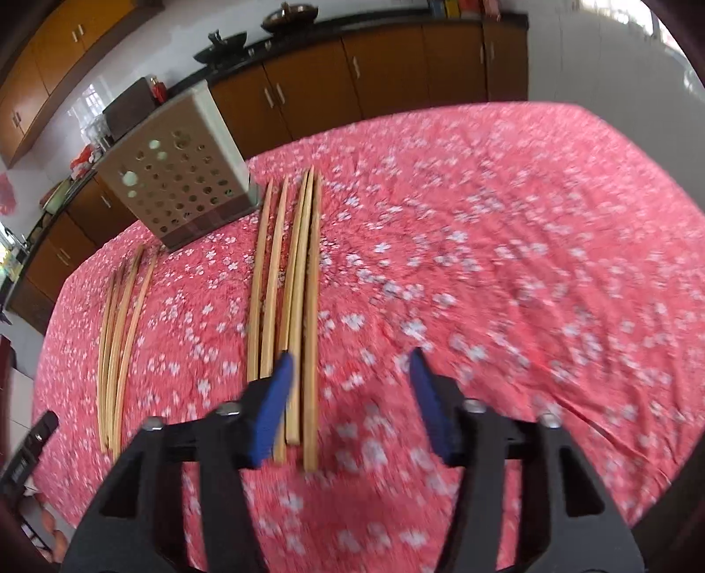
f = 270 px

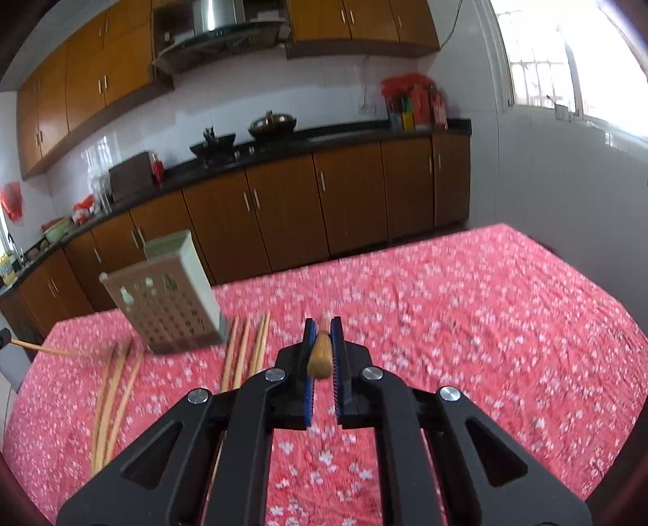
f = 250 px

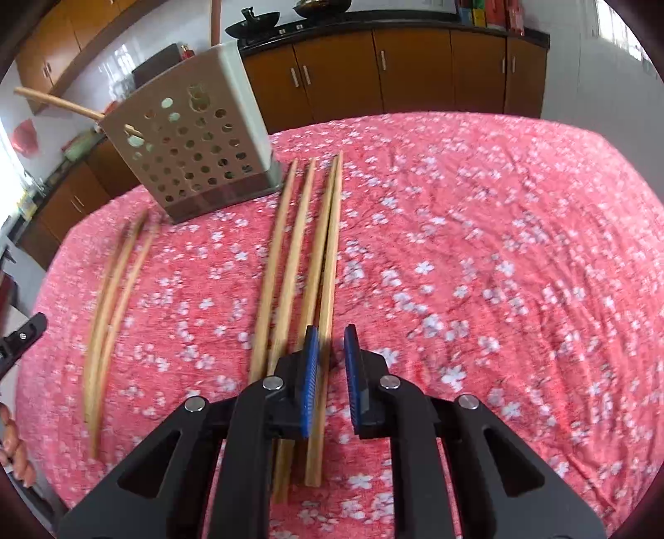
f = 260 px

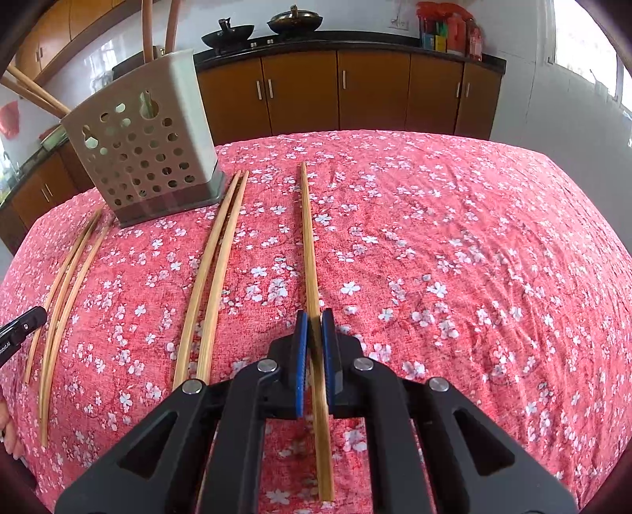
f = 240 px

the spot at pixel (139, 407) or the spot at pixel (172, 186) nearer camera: the spot at pixel (139, 407)
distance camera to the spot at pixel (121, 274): 157 millimetres
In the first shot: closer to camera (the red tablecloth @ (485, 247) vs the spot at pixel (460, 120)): the red tablecloth @ (485, 247)
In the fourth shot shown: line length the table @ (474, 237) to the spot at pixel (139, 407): 256 millimetres
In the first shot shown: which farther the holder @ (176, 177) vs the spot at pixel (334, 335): the holder @ (176, 177)
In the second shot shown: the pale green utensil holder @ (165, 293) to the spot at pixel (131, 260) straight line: 1437 millimetres
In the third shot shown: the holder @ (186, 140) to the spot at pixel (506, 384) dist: 267 millimetres
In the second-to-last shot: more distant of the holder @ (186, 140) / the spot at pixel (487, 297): the holder @ (186, 140)
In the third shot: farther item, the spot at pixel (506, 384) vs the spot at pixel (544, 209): the spot at pixel (544, 209)
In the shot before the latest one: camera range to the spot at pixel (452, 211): 169 millimetres
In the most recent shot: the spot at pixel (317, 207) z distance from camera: 192 millimetres
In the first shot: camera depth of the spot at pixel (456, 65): 1010 millimetres
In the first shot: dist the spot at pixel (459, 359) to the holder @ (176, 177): 270 millimetres
